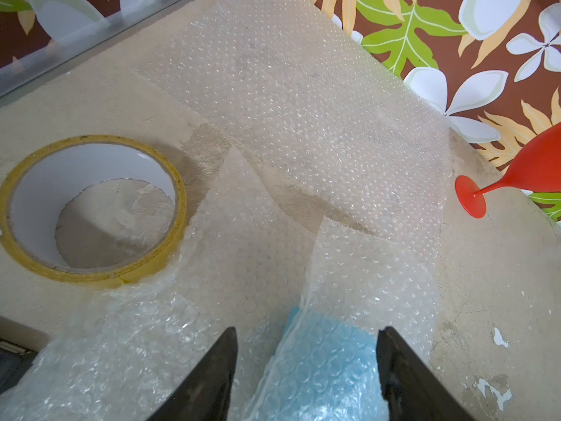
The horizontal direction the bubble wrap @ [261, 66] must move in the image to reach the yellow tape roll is left.
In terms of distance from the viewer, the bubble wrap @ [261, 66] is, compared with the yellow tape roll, farther.
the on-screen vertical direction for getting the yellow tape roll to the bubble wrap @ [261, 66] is up
